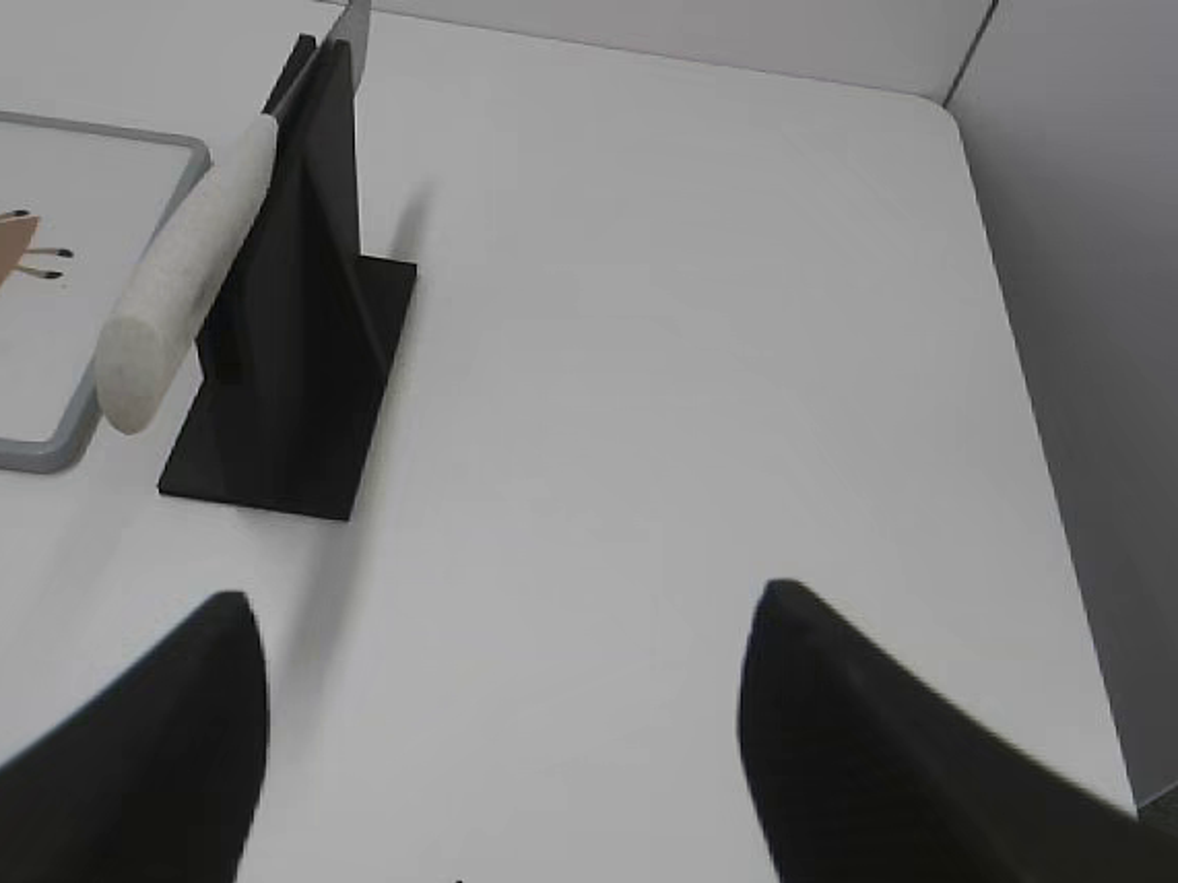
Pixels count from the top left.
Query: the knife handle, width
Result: I'd put it at 2.2 centimeters.
